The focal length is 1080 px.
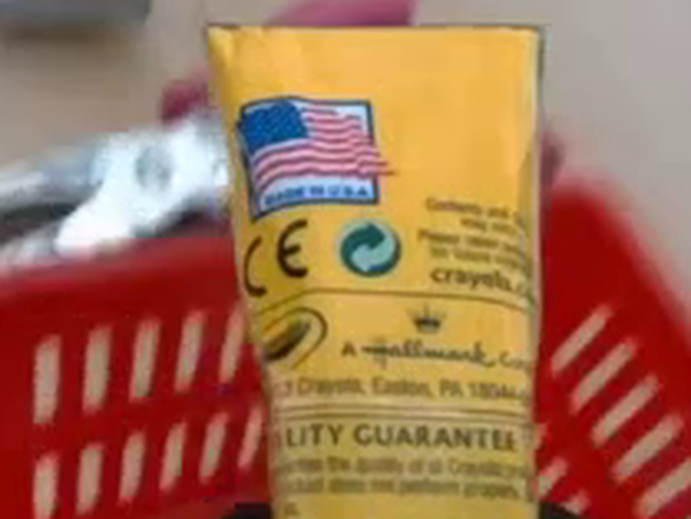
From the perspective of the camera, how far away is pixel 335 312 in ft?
0.312

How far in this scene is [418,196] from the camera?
10.0 centimetres

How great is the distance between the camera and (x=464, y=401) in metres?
0.094

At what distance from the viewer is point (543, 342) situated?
17.3 centimetres

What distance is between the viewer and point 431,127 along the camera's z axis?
10.3cm

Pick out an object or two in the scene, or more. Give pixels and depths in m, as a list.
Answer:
- basket [87,477]: 0.162 m
- yellow-and-white packet [385,259]: 0.097 m

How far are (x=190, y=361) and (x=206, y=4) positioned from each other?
135 millimetres

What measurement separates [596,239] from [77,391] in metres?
0.080

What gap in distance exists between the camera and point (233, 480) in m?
0.174

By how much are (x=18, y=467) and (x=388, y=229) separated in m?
0.077

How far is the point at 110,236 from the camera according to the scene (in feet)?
0.643

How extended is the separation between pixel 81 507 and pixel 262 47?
0.286ft

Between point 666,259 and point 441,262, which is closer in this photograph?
point 441,262

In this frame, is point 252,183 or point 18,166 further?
point 18,166

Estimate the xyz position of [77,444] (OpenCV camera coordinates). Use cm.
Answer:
(-3.8, 2.6, 15.0)

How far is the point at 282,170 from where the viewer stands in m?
0.100

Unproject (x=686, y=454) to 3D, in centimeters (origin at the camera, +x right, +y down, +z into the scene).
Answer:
(4.9, 2.8, 15.5)

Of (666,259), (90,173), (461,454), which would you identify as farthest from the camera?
(666,259)
